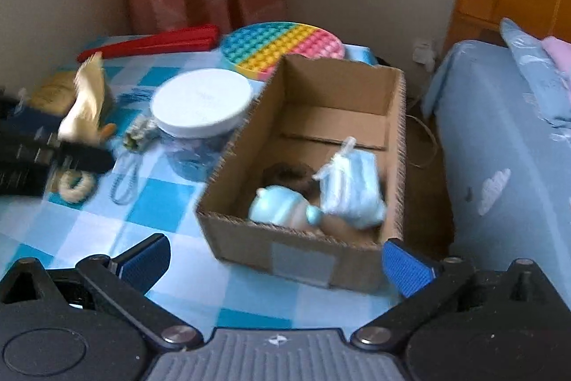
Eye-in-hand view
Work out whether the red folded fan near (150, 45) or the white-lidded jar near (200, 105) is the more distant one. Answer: the red folded fan
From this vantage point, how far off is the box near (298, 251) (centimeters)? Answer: 21 cm
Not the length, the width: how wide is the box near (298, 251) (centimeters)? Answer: 14 cm
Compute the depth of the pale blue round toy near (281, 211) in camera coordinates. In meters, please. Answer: 0.23 m
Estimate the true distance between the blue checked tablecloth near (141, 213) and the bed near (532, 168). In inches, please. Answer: 26 in
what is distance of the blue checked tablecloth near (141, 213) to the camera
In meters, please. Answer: 0.29 m
